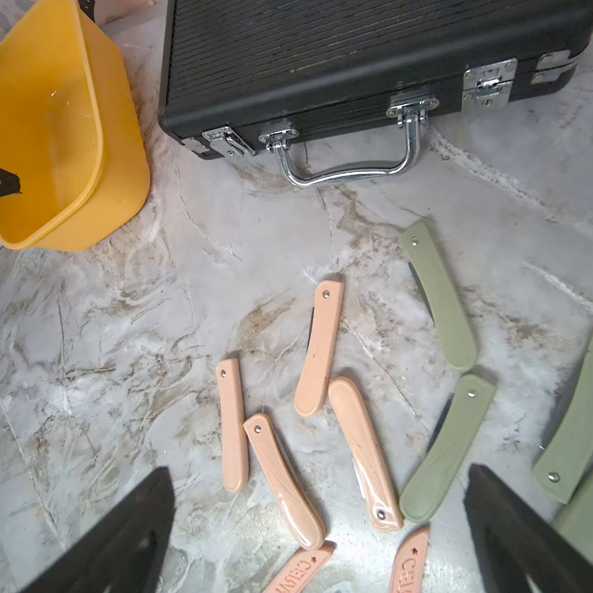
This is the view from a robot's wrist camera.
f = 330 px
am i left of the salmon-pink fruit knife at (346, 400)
Yes

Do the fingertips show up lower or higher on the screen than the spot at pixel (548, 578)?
Higher

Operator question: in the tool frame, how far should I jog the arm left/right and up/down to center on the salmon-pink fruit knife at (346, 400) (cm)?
1.6 centimetres right; 8.3 centimetres down

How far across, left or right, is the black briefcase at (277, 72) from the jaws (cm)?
3.3 centimetres left

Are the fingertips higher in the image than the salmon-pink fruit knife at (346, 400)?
No

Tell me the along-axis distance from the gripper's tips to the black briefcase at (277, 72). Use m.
Approx. 0.206 metres

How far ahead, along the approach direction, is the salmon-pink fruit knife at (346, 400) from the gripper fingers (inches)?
Approx. 4.8 inches

